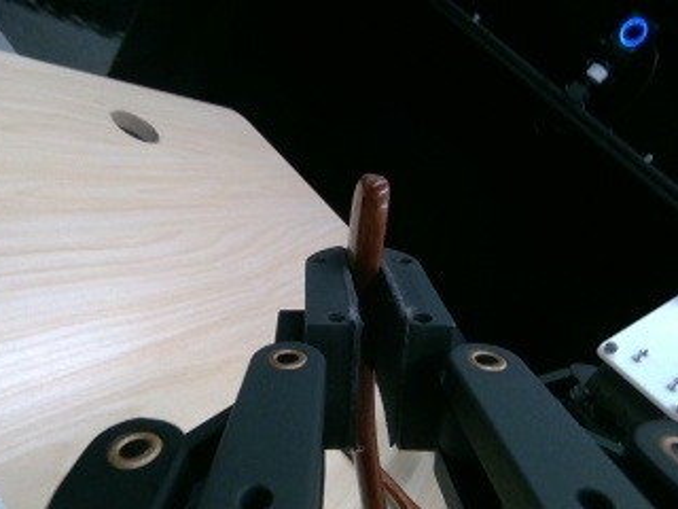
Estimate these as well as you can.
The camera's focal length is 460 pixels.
Distance of the handle at [367, 217] from the lens?
Its depth is about 3.8 in.
What's the depth to point [181, 41]?
The depth is 60.3 in.
What's the camera depth reading for point [208, 206]?
Roughly 16.8 in.
Which of point [242, 247] and point [81, 382] is the camera farther from?
Point [242, 247] is more distant.
What depth does the camera see point [172, 281] at?
I'd say 12.6 in.
I want to know how far point [37, 26] is from the camera.
77.6 in, roughly.
